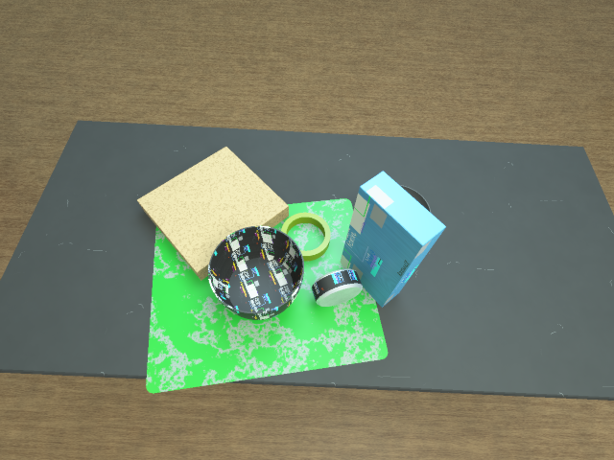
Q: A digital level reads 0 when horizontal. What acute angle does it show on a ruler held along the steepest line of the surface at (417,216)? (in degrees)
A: 0 deg
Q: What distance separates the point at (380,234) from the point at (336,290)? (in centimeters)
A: 13 centimeters
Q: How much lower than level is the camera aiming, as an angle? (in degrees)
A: 60 deg
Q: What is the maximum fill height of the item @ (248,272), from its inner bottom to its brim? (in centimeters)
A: 9 centimeters
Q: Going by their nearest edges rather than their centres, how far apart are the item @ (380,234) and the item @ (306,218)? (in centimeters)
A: 3 centimeters
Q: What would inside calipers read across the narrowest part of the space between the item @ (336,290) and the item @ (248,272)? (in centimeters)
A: 2 centimeters
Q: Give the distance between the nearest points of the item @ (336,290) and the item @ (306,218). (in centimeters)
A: 6 centimeters
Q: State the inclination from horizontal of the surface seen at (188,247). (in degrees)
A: 0 deg
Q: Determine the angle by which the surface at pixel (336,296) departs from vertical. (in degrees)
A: 1 deg
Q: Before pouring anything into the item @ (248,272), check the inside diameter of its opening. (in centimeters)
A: 15 centimeters
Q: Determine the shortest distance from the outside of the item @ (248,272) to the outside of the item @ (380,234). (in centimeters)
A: 8 centimeters
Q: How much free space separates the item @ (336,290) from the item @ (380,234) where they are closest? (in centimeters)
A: 1 centimeter
